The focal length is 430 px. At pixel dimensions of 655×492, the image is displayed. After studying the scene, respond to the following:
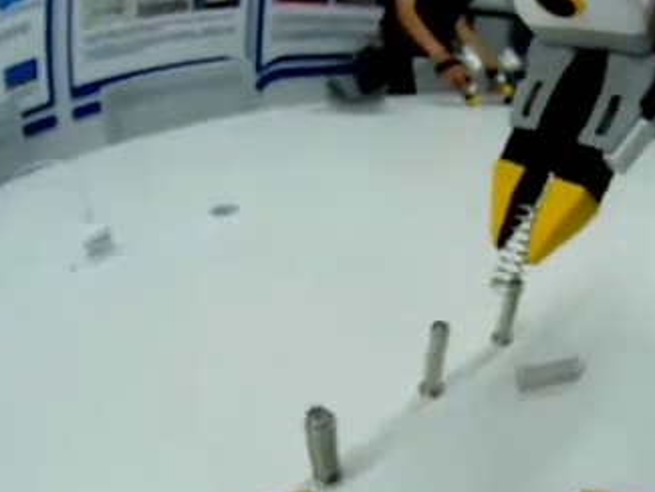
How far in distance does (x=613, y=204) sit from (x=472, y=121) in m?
0.553

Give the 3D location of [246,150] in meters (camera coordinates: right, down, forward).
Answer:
(-0.159, -0.181, 0.796)

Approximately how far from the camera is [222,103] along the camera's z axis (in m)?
1.104

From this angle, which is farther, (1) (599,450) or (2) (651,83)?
(1) (599,450)

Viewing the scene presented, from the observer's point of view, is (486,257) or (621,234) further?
(621,234)

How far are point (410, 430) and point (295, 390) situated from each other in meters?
0.083

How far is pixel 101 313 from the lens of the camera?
0.363 metres

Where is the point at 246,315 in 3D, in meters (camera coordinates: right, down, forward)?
(-0.070, 0.056, 0.356)

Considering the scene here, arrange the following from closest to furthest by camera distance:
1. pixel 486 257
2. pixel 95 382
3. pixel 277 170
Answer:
pixel 95 382 → pixel 486 257 → pixel 277 170

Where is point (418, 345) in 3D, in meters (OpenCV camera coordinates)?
(0.068, 0.076, 0.316)

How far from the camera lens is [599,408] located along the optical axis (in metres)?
0.242

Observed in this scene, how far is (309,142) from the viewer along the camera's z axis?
83.2 centimetres

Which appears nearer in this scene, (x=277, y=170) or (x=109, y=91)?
(x=277, y=170)

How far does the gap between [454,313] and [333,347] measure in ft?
0.362

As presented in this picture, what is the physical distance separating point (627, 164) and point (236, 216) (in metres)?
0.444

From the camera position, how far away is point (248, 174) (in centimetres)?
67.2

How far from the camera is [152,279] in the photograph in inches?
16.21

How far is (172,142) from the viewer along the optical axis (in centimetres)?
90.0

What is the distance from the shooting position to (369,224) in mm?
501

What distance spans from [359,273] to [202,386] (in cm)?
18.7

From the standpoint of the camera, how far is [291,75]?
239.8 centimetres

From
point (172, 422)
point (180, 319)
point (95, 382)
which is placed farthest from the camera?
point (180, 319)

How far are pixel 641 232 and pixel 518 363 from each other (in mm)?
395
